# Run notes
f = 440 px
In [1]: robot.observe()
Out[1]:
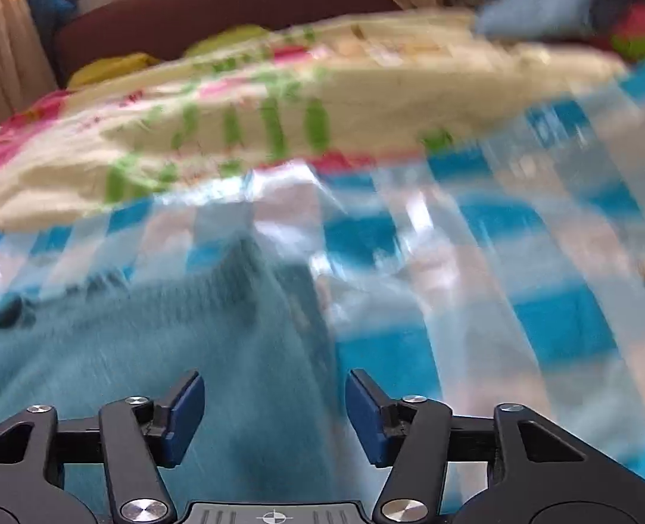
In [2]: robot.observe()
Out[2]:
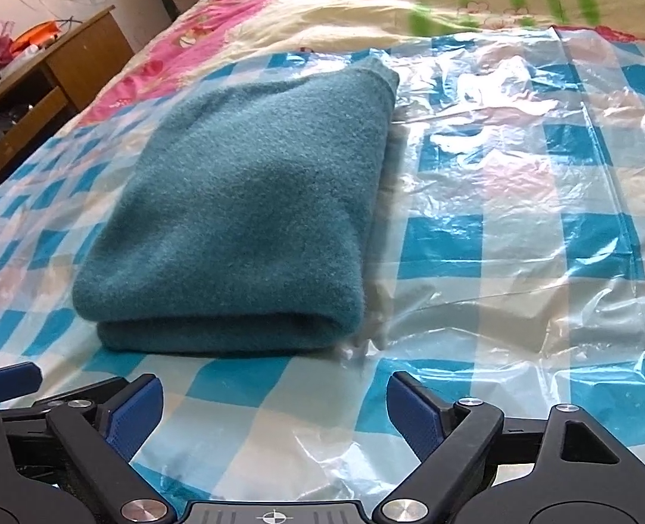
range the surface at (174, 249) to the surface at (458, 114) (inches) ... 10.7
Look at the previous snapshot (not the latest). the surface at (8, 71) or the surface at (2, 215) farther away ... surface at (8, 71)
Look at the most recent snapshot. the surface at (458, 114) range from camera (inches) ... 14.8
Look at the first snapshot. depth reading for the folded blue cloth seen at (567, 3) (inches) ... 19.9
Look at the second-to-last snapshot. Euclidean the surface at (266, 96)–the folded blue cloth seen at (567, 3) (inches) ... 18.8
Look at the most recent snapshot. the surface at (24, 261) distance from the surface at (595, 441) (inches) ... 22.0
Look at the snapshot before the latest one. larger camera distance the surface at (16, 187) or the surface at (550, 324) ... surface at (16, 187)
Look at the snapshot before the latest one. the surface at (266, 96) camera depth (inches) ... 19.3
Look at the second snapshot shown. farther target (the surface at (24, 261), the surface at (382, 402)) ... surface at (24, 261)
